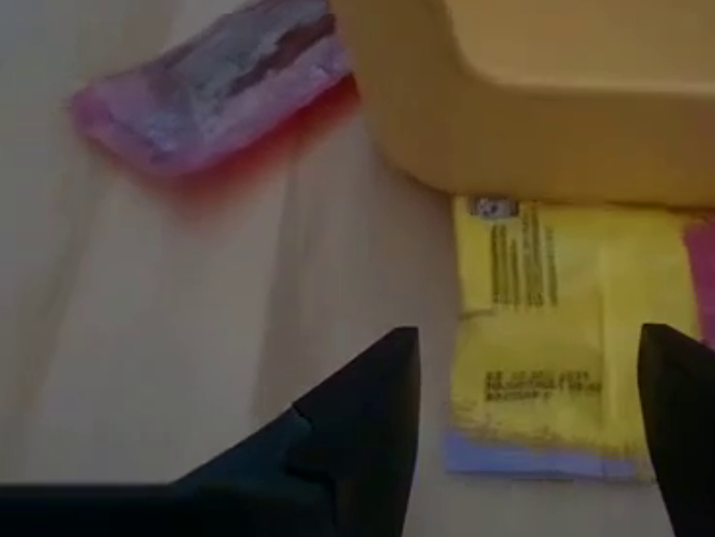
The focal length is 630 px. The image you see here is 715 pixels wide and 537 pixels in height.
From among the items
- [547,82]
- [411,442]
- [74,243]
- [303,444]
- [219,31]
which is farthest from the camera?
[219,31]

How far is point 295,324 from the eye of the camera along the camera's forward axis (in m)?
0.152

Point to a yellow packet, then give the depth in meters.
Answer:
(557,334), 0.138 meters

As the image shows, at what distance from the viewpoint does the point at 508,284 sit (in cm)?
14.3

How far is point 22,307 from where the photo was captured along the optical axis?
0.160 m

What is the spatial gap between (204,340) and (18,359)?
1.58 inches

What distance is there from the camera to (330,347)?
0.148 m

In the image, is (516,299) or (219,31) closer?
(516,299)

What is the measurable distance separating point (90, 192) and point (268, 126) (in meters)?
0.049

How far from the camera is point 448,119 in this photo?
0.430 feet

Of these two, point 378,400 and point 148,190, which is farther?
point 148,190

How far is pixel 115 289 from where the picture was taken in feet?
0.528

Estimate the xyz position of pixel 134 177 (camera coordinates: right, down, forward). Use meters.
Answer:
(-0.059, -0.025, 0.179)

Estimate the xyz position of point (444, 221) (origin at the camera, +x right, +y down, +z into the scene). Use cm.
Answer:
(2.3, -1.2, 16.4)

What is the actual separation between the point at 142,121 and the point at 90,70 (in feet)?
0.110

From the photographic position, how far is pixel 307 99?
0.185 metres

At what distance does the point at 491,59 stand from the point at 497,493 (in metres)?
0.128

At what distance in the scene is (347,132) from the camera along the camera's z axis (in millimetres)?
183
